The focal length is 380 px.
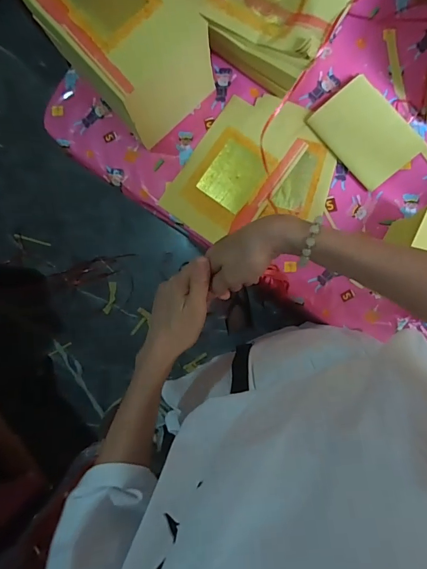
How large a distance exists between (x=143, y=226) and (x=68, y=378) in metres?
0.63

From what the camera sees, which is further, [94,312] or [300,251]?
[94,312]

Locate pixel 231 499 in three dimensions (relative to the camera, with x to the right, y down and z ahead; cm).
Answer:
(1.2, 12.9, 22.7)

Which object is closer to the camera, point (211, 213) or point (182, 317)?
point (182, 317)

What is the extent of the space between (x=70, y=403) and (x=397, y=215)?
1281mm

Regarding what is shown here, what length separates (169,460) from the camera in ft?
1.21

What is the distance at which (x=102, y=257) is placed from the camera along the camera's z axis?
147.8cm

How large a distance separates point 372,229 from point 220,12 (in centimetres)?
41.0

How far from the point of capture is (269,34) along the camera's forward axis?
554mm

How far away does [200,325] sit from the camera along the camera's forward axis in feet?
1.34

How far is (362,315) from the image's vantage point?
0.62 metres

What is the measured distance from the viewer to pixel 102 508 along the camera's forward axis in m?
0.34

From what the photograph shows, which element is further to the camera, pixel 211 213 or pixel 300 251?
pixel 211 213

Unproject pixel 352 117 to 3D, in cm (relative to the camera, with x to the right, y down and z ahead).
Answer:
(22.9, -27.3, 60.7)

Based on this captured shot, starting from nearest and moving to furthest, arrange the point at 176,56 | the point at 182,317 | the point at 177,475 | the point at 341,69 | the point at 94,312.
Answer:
the point at 177,475
the point at 182,317
the point at 176,56
the point at 341,69
the point at 94,312

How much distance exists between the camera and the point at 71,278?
1438mm

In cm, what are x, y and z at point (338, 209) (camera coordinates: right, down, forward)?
(21.1, -12.7, 62.9)

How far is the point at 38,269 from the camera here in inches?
56.96

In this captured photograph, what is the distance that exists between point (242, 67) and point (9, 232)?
4.036 ft

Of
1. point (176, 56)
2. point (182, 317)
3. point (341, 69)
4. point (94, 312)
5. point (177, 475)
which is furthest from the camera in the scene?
point (94, 312)

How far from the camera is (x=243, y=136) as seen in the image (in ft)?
2.10

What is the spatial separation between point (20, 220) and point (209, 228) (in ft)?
3.74

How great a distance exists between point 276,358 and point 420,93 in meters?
0.51
